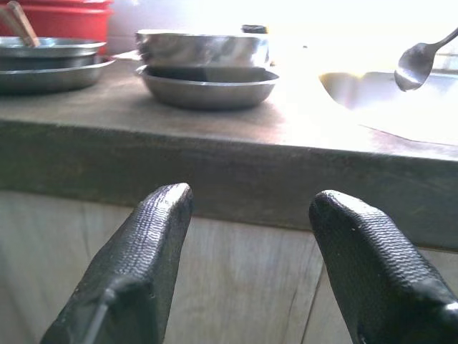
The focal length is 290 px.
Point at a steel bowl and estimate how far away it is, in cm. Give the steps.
Pixel: (161, 48)
Endpoints: (137, 47), (268, 52)
Apparent size = √((268 − 137)² + (52 − 47)²) = 131 px
True size ≈ 13.4 cm
Distance = focal length × true size ÷ apparent size = 290 × 13.4 ÷ 131 = 29.7 cm
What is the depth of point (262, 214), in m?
0.26
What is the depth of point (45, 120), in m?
0.26
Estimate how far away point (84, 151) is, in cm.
25.5
